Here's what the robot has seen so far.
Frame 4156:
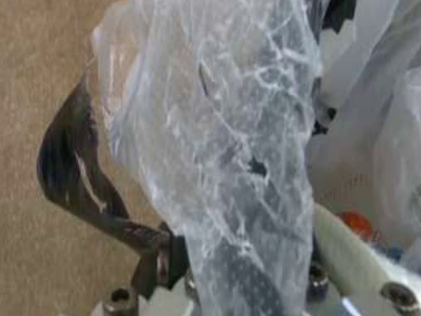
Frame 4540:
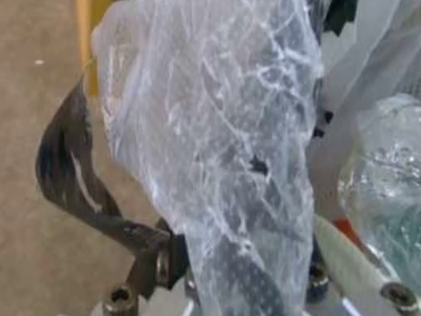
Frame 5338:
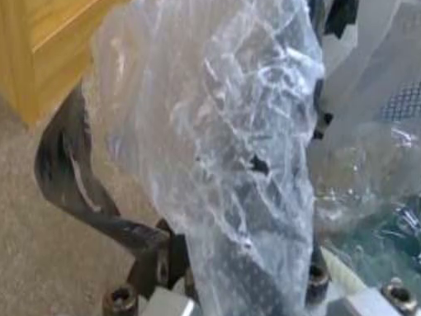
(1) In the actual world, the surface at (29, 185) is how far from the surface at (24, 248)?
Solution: Approximately 57 millimetres
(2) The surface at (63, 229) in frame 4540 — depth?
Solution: Approximately 445 millimetres
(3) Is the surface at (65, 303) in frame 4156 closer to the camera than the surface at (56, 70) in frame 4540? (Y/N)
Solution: Y
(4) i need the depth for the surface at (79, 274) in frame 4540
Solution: Approximately 433 millimetres
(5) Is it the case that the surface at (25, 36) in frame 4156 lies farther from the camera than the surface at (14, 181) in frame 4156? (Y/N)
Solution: Y
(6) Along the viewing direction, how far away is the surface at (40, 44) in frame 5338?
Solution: Approximately 430 millimetres
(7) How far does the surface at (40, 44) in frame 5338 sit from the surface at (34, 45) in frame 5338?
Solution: Approximately 6 millimetres
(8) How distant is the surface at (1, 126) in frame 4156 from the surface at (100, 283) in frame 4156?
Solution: Approximately 191 millimetres
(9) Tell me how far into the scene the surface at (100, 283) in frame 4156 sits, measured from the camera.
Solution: Approximately 453 millimetres
